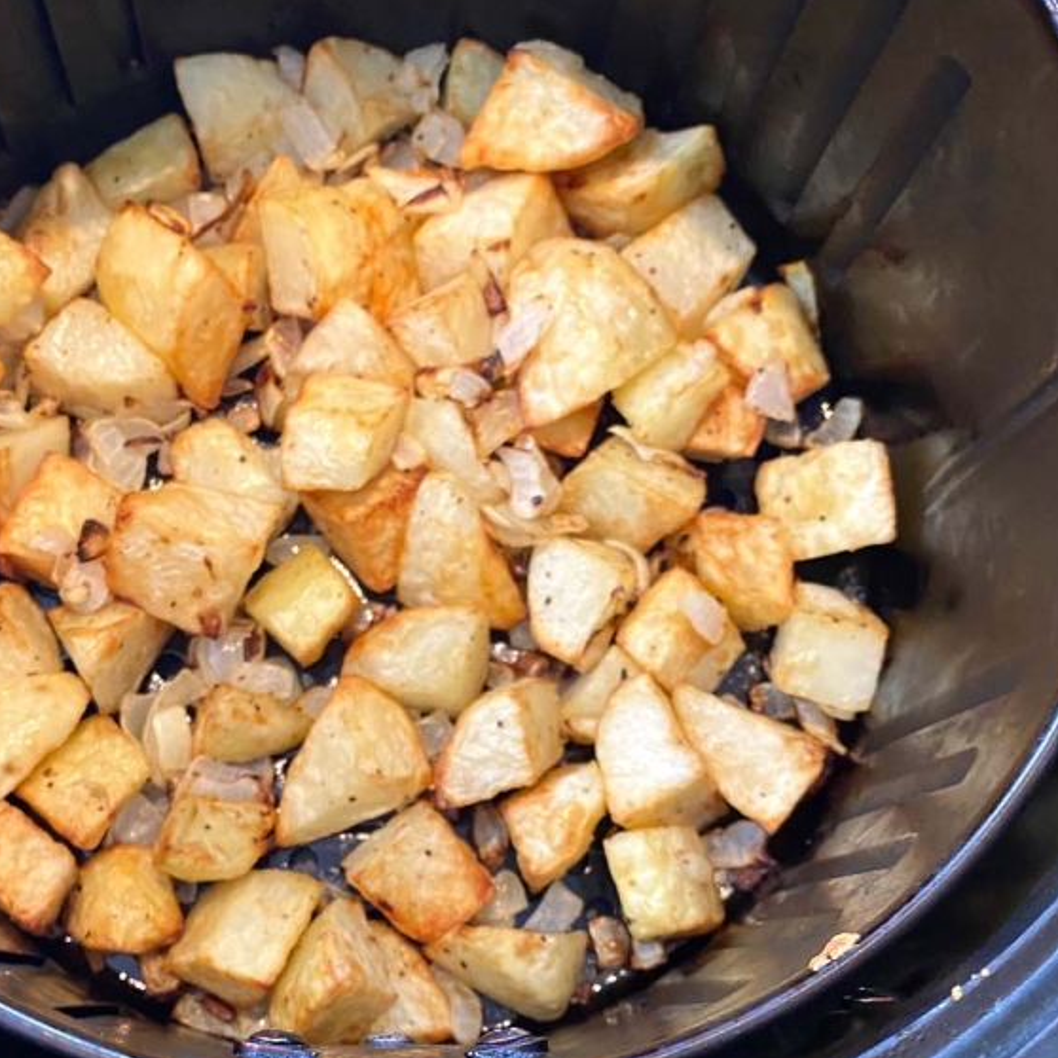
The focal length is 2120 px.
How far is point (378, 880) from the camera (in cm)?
35.0
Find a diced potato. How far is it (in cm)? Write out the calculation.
Location: (171, 302)
Opposite edges: (114, 217), (224, 382)
Size in the image = √((224 - 114)² + (382 - 217)²) = 198 px
Actual size ≈ 3.4 cm
Distance from the camera = focal length · actual size / size in the image = 2120 · 3.4 / 198 = 36.4 cm
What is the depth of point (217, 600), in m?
0.355
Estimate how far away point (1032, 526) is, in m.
0.327
